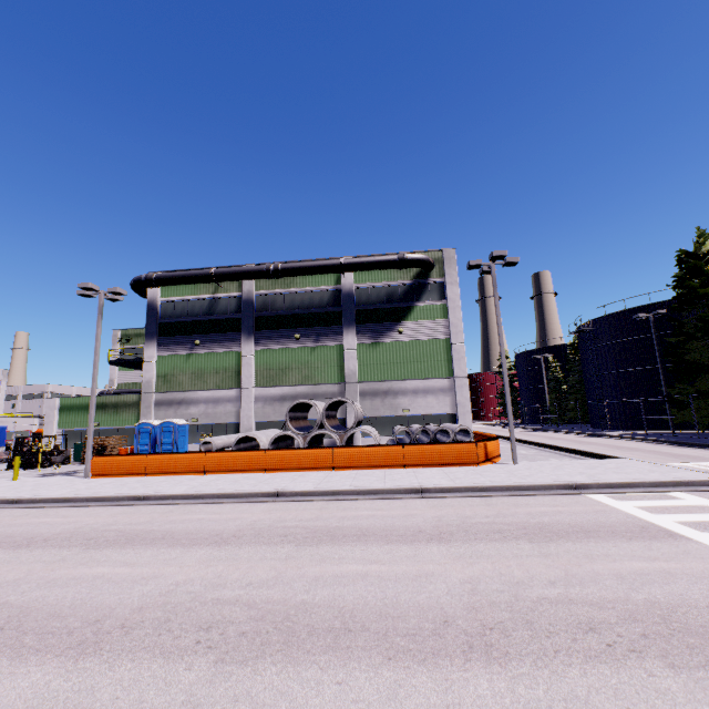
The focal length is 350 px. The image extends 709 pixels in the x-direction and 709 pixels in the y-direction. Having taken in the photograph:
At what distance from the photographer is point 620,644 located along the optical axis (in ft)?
13.7

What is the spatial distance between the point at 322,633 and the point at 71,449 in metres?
31.9

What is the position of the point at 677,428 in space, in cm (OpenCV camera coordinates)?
(2963, 676, 3253)

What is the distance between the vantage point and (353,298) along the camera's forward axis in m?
27.5

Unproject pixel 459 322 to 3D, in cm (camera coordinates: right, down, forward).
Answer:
(781, -236, 2645)

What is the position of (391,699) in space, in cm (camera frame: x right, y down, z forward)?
(37, 341, 350)

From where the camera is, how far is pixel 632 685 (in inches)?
140

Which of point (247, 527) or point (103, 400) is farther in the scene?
point (103, 400)

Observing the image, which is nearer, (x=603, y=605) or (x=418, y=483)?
(x=603, y=605)

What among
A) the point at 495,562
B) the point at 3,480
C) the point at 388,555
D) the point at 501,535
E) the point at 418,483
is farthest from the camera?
the point at 3,480

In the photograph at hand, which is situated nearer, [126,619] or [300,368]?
[126,619]

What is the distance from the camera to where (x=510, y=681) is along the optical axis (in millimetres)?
3664

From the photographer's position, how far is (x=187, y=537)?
28.6ft

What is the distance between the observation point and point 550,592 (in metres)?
5.41

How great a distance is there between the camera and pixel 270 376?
2725cm

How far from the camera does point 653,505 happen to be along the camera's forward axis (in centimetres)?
971

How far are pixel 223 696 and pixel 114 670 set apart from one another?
58.7 inches

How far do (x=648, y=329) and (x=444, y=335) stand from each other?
23459mm

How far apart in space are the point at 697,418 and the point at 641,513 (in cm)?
2723

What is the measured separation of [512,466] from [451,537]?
29.7 feet

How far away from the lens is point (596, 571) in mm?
6027

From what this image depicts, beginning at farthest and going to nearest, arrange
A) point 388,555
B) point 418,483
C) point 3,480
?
point 3,480 > point 418,483 > point 388,555

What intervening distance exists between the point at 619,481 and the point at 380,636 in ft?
36.1
